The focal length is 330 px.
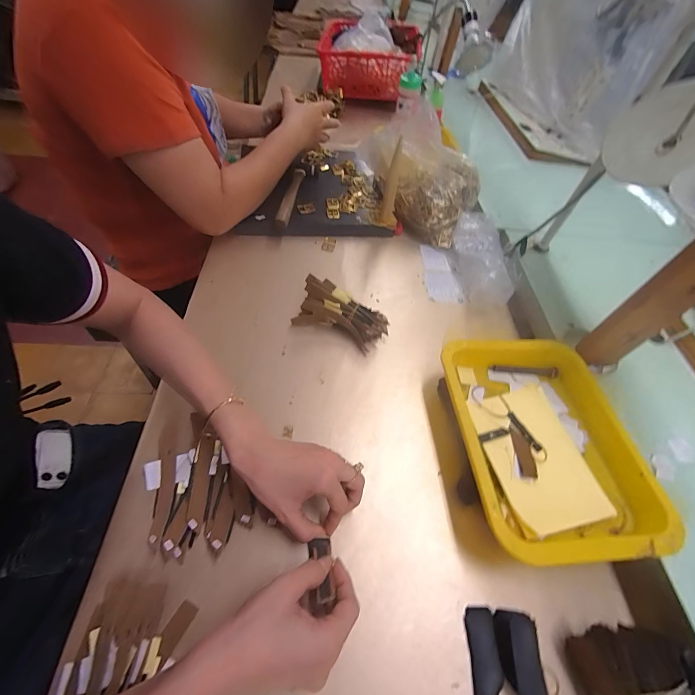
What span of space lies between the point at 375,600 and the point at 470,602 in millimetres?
95

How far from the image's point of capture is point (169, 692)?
216 mm

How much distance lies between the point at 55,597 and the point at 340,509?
0.337m

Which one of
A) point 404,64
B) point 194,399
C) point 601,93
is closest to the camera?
point 194,399

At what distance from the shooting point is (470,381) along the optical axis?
453mm

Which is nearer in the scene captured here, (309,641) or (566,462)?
(309,641)

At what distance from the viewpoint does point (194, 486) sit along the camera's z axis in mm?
357

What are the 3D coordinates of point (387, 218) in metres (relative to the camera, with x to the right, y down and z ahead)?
(0.076, -0.244, 0.631)

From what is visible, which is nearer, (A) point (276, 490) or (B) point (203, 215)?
(A) point (276, 490)

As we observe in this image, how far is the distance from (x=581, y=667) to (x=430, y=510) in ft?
0.562

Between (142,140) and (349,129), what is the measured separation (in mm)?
661

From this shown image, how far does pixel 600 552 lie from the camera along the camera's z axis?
306 millimetres

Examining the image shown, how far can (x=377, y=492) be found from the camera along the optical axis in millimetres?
379

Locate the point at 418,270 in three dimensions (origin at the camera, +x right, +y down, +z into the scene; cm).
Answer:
(12.9, -13.8, 60.0)

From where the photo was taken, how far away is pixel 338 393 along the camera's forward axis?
1.475 feet

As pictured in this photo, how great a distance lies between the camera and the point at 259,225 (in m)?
0.619

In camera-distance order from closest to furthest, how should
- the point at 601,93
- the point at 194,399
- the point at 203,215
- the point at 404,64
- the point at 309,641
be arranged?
the point at 309,641, the point at 194,399, the point at 203,215, the point at 601,93, the point at 404,64

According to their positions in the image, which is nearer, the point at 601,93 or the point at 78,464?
the point at 78,464

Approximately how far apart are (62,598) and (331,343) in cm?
42.7

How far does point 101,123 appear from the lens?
423mm

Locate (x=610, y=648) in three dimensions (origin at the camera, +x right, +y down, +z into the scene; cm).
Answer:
(21.8, 25.0, 27.6)

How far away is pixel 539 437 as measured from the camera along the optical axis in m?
0.405

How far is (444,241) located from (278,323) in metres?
0.360
